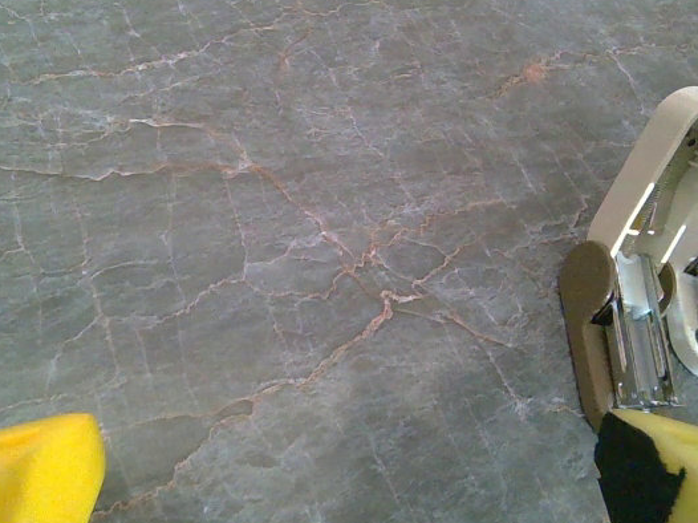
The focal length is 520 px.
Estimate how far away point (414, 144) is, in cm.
20.6
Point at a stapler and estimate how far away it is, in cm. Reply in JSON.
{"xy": [649, 288], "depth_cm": 17.4}
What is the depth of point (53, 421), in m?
0.087
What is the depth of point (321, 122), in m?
0.198
